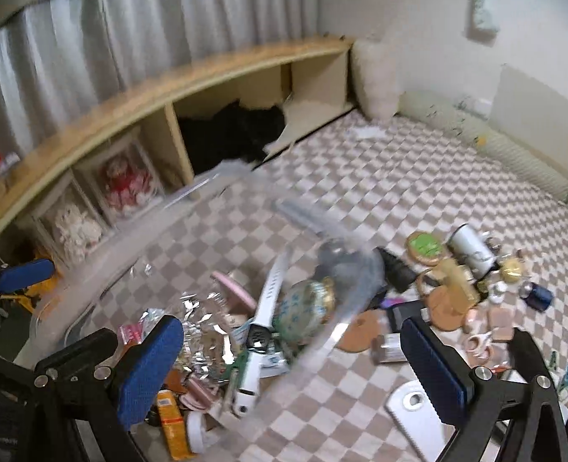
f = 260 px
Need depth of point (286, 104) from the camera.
~98.2 centimeters

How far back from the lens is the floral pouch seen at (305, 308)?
~32.1 centimeters

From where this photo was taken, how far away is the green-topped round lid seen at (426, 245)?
~51.5 centimeters

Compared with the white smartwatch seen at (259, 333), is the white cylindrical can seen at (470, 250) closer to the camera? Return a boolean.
False

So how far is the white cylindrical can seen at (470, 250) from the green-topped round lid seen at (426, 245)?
~10.5 centimeters

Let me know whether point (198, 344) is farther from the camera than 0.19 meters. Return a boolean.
True

